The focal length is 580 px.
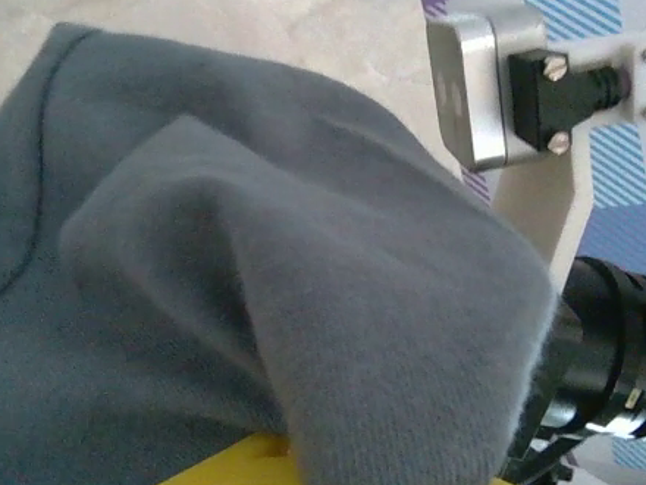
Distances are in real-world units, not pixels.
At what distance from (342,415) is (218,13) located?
0.381 meters

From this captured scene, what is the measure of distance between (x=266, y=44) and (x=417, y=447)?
40.4cm

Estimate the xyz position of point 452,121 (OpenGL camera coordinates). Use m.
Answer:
(0.038, 0.035, -0.166)

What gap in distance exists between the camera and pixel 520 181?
172 mm

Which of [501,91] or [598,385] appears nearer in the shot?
[501,91]

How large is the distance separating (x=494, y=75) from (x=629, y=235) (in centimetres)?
54.9

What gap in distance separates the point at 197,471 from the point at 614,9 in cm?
61.4

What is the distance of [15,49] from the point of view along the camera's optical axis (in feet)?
0.970

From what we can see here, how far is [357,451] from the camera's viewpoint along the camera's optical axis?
0.204 ft

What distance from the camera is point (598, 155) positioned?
1.988 feet

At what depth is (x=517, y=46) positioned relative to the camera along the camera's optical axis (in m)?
0.146

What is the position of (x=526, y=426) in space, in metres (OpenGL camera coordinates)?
(0.054, -0.048, -0.151)

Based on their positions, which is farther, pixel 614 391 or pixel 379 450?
pixel 614 391

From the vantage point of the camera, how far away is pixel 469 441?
0.207ft

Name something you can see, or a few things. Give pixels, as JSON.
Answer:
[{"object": "cloth", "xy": [347, 351]}]

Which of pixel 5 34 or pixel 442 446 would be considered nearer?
pixel 442 446

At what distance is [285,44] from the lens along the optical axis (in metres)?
0.441

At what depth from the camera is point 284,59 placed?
1.441 ft
